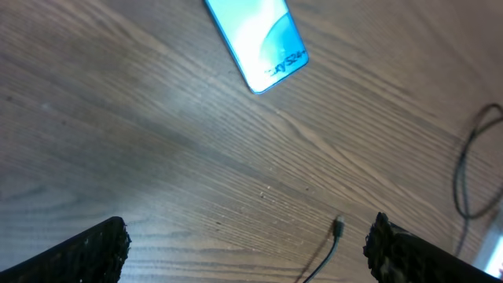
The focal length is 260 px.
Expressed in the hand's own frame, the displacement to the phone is 0.6cm to the right, 4.8cm up and 20.4cm forward.
